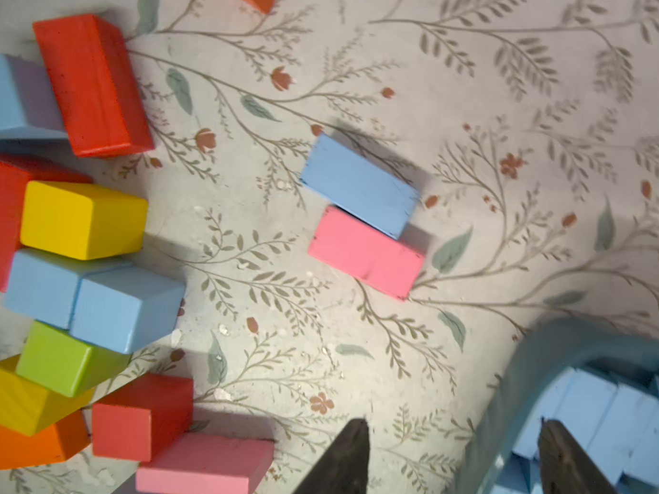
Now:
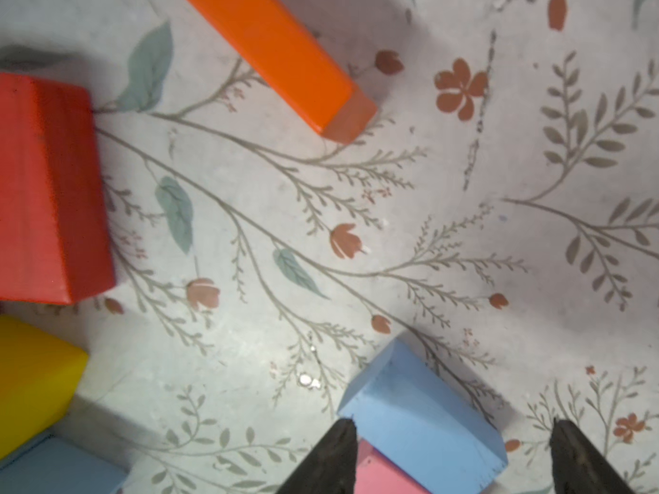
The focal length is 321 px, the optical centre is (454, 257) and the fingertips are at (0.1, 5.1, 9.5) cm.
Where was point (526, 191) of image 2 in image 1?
[381, 12]
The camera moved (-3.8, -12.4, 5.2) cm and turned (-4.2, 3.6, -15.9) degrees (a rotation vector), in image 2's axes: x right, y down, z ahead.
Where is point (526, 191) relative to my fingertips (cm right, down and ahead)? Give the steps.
Same point in image 1: (381, 12)
Lens distortion: small
Corrected for the turn = (381, 12) rotated by (4.2, -3.6, 15.9) degrees = (433, -45)
Disparity in y = -45 - 191 = -236 px
Pixels from centre = -45 - 257 = -302 px
Depth = (focal length · move down - pixels from centre · move ahead) / disparity = (321 · (-12.4) - (-302) · 5.2) / (-236) = (-3980.4 - (-1570.4)) / (-236) = -2410 / (-236) = 10.2 cm
Right of the camera ≈ 2.3 cm
Down from the camera ≈ -1.9 cm
Offset = (right, down, depth) - fingertips = (2.3, -1.9, 10.2) - (0.1, 5.1, 9.5) = (2.2, -7.0, 0.7) cm
Would closing now pinch that exact spot? no
